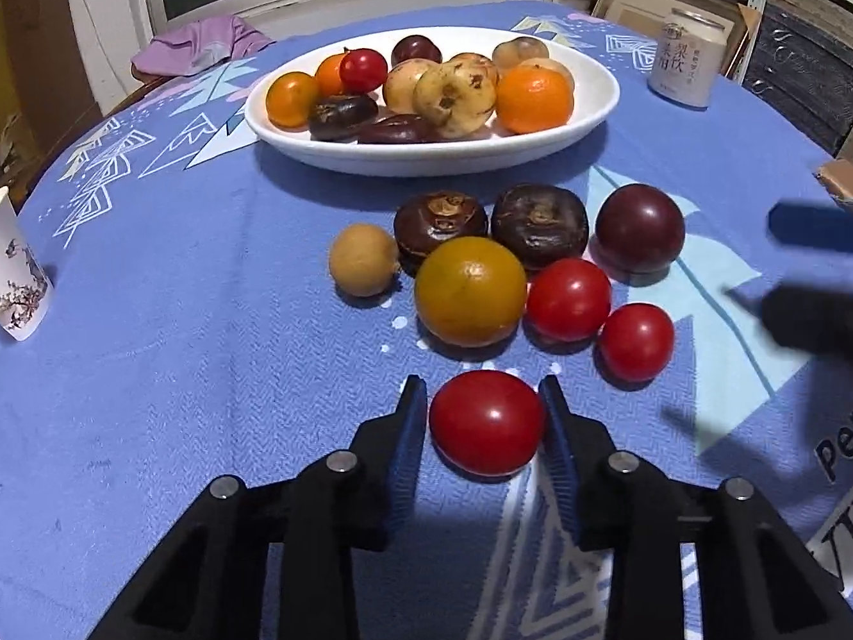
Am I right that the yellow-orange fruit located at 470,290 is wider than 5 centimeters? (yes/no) no
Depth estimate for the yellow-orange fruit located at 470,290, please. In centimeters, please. 11.9 centimeters
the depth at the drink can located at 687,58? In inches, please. 10.6 inches
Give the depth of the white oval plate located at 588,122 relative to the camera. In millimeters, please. 181 millimeters
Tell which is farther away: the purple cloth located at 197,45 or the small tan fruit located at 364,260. the purple cloth
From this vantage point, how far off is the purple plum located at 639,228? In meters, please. 0.146 meters
